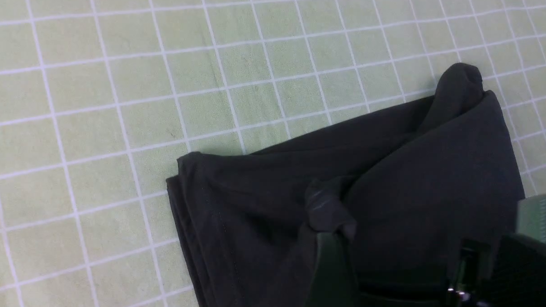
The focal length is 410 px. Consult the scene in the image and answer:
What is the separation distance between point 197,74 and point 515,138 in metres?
0.381

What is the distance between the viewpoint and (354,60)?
1.399 ft

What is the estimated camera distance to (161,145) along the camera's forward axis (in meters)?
0.340

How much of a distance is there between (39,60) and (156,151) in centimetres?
11.3

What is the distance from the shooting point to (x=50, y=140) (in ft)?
1.022

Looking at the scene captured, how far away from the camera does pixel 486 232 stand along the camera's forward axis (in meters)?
0.423

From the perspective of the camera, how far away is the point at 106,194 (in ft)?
1.042

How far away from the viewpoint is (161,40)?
14.08 inches

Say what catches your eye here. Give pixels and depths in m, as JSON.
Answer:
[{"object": "shirt", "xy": [257, 197], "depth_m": 0.348}]

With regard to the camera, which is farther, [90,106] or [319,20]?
[319,20]

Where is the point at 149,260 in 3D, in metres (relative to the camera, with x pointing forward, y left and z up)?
(0.319, 0.097, -0.084)

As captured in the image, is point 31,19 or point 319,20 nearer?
point 31,19

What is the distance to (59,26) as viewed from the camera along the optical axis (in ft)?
1.085

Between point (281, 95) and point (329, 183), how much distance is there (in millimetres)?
95

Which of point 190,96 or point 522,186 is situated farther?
point 522,186

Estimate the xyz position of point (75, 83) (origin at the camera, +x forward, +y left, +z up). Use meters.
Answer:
(0.326, 0.158, 0.055)

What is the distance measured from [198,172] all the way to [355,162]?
0.155 m

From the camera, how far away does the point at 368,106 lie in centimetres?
42.1
